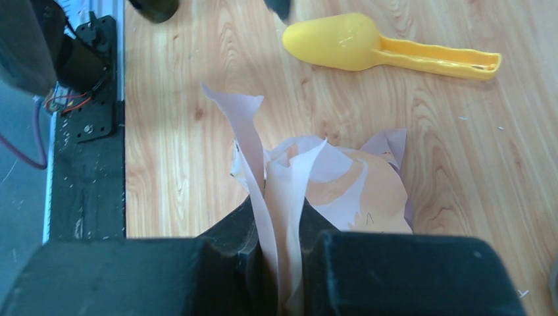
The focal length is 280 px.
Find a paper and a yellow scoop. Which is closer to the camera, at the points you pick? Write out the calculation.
Paper: pixel (347, 179), depth ~ 18.8 cm
Yellow scoop: pixel (339, 42), depth ~ 30.6 cm
Comparison: 18.8 < 30.6
Closer to the camera: paper
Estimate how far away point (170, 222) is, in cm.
34.7
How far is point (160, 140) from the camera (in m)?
0.376
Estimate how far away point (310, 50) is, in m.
0.330
